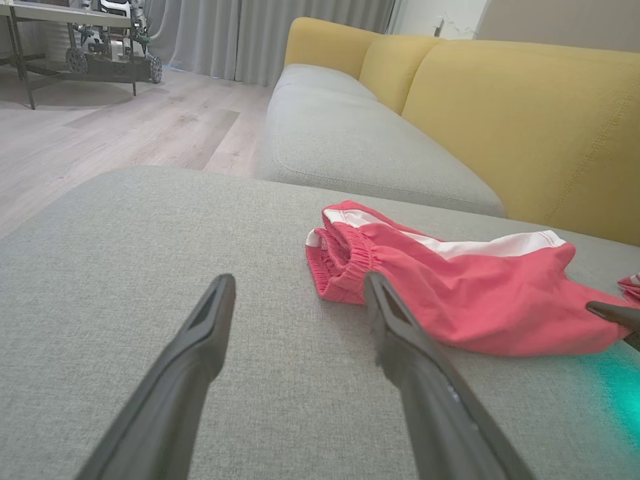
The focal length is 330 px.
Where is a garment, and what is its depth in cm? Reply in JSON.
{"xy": [491, 295], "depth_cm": 28.0}
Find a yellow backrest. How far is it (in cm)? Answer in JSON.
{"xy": [583, 127], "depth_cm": 62.0}
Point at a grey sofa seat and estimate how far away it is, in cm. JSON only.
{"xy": [8, 372], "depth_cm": 19.1}
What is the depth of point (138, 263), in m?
0.282
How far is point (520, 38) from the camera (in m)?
1.280
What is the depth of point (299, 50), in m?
2.575
